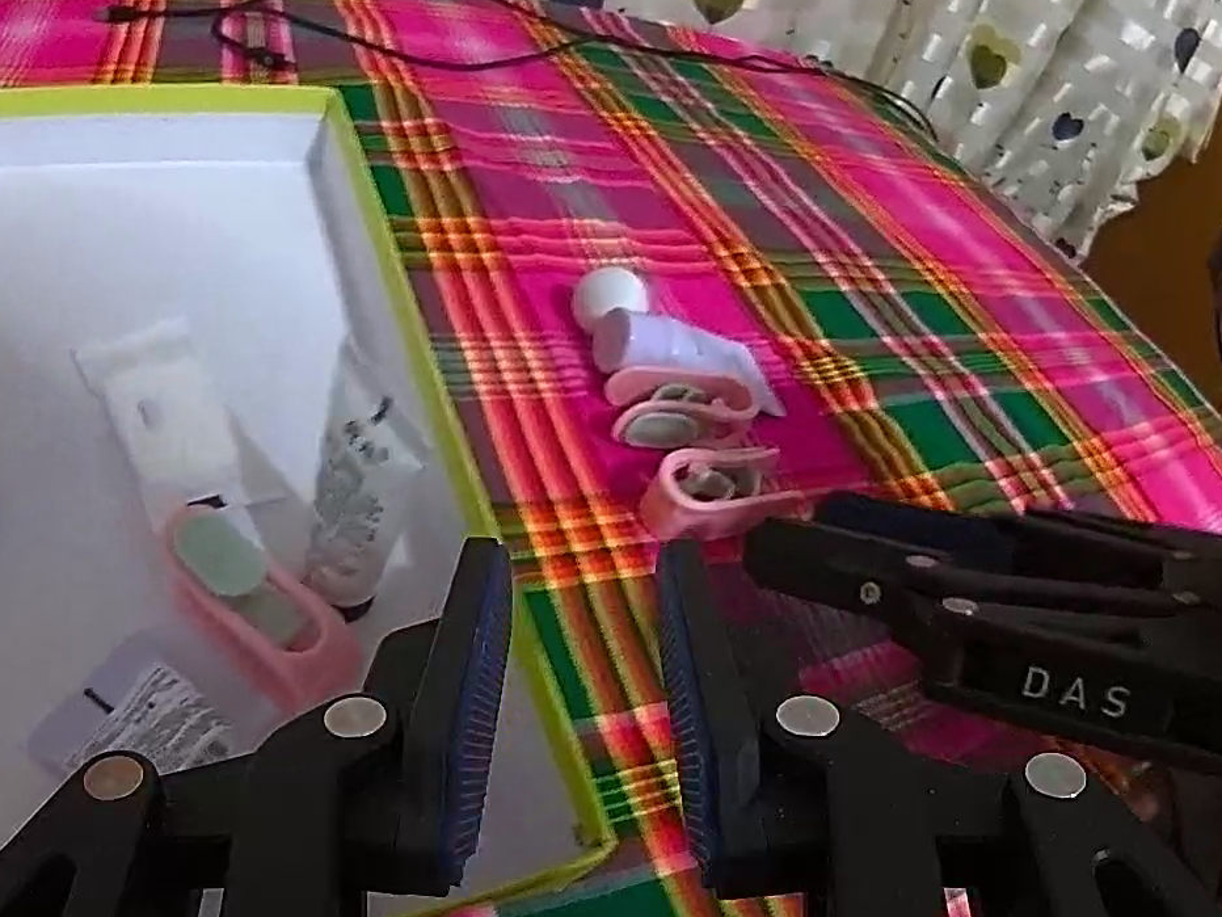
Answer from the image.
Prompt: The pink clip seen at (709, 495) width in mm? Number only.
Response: 26

